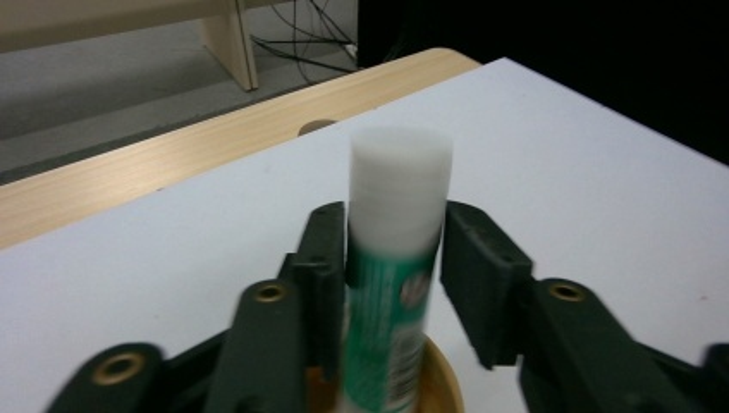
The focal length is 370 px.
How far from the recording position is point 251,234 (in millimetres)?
248

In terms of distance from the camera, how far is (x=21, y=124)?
1368 millimetres

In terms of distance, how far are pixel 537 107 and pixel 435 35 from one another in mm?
819

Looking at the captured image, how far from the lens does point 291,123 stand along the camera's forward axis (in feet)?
1.219

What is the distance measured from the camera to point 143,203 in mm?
263

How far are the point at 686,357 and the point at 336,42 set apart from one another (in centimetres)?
189.0

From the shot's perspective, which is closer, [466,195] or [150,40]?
[466,195]

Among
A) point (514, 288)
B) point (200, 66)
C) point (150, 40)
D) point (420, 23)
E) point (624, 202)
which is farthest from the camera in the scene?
point (150, 40)

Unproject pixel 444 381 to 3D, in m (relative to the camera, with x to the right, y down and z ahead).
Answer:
(0.023, 0.050, 0.106)

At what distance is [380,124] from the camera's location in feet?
1.122

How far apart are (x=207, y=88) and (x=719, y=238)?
172.5cm

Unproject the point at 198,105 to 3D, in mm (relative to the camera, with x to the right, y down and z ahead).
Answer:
(-679, -414, 1523)

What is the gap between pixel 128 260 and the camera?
0.754 ft

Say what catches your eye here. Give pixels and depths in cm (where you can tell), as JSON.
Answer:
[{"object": "glue stick", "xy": [396, 258]}, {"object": "tan cup", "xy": [442, 389], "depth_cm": 11.0}]

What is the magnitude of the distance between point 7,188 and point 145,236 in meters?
0.149

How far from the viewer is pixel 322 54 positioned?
5.990 ft

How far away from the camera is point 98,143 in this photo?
1.327 meters

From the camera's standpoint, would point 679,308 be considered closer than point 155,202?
Yes
